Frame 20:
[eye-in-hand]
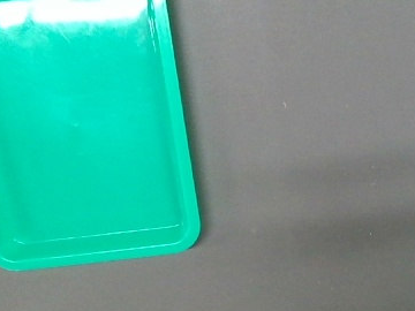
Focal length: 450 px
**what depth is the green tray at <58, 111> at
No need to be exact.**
54 centimeters

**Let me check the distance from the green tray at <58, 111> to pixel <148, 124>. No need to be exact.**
11 centimeters

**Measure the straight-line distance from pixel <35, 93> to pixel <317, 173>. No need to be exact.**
34 centimeters

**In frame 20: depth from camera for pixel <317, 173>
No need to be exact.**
54 centimeters

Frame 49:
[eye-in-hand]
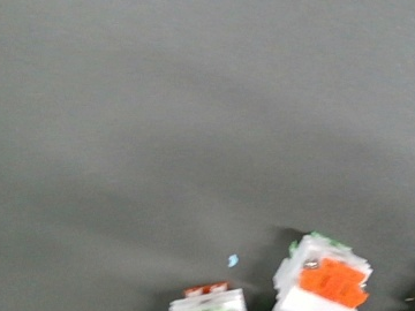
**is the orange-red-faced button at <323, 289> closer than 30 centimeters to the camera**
yes

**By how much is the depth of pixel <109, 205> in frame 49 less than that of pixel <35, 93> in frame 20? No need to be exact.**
31 centimeters

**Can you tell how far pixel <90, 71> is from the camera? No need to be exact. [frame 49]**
21 centimeters

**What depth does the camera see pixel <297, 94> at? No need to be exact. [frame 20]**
52 centimeters

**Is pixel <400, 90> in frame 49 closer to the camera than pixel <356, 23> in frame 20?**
yes

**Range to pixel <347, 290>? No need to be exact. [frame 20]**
56 centimeters

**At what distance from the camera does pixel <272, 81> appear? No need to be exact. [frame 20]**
52 centimeters

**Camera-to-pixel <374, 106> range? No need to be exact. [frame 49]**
21 centimeters

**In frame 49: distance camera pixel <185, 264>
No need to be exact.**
24 centimeters

